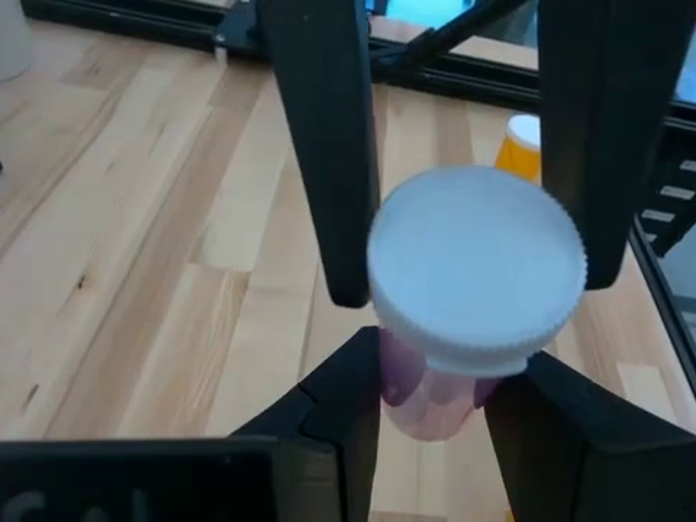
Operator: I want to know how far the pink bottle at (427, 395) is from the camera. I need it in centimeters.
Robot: 8.1
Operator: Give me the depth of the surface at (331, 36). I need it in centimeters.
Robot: 5.2
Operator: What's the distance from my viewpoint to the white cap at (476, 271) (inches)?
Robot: 2.1
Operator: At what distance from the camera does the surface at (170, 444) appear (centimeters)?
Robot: 3.7
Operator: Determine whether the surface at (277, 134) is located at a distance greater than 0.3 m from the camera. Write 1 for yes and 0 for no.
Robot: 1
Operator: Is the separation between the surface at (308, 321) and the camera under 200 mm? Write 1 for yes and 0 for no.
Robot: 0
